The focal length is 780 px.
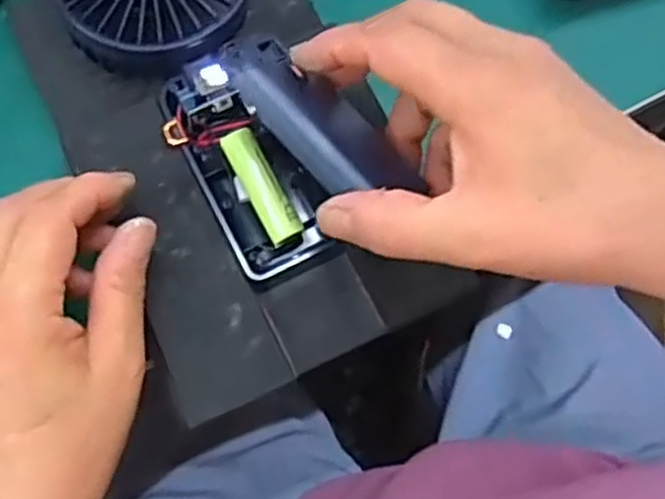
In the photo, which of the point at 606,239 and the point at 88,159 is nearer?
the point at 606,239

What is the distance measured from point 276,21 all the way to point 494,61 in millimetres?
155

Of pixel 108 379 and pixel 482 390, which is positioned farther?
pixel 482 390

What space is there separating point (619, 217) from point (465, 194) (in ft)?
0.147

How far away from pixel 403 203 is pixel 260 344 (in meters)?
0.089

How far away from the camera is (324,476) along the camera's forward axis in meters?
0.554

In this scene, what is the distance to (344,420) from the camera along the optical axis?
1.061 m

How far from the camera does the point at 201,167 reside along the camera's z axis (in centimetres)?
32.4

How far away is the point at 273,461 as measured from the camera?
20.55 inches

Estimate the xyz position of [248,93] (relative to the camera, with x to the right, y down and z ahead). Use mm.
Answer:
(-31, -58, 286)

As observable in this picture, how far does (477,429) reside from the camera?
0.629 meters

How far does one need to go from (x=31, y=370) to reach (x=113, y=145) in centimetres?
11.0

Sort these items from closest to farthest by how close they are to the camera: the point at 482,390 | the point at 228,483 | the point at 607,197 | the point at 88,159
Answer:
the point at 607,197 < the point at 88,159 < the point at 228,483 < the point at 482,390

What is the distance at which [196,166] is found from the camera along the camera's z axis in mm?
322

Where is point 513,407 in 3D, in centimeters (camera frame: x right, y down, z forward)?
(13.5, 11.9, 62.6)

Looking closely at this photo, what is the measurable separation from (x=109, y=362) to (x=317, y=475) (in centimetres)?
30.4

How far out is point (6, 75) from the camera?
35.2 centimetres

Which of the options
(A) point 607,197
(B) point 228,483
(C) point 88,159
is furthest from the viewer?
(B) point 228,483

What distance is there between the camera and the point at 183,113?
323mm

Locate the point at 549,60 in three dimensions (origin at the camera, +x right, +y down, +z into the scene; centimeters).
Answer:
(7.0, -6.2, 26.5)

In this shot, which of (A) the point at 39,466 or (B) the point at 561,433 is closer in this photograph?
(A) the point at 39,466

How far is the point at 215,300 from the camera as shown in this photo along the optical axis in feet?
1.026
